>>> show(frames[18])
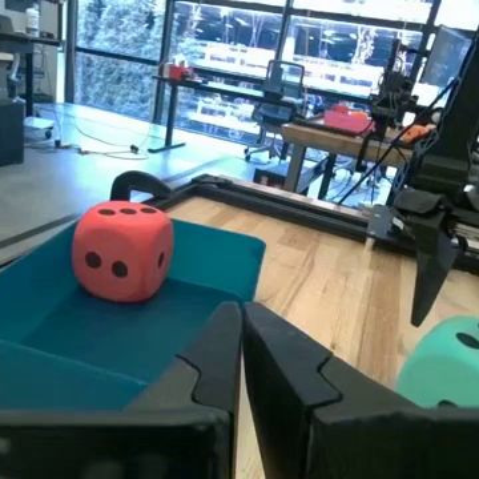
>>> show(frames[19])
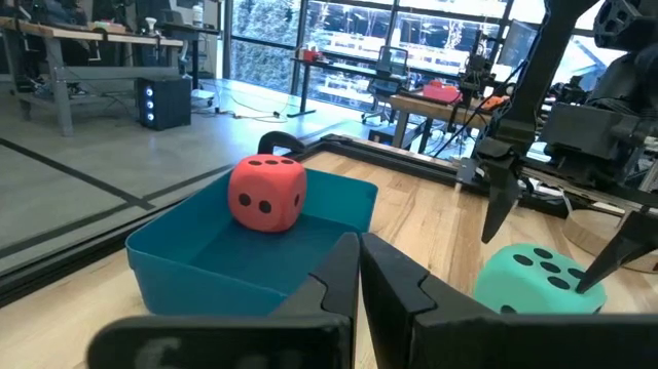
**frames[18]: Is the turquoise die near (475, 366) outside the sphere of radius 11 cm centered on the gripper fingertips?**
Yes.

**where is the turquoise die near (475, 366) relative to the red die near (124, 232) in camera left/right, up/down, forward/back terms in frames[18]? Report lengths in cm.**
right by 24.8, down by 9.0, back by 11.7

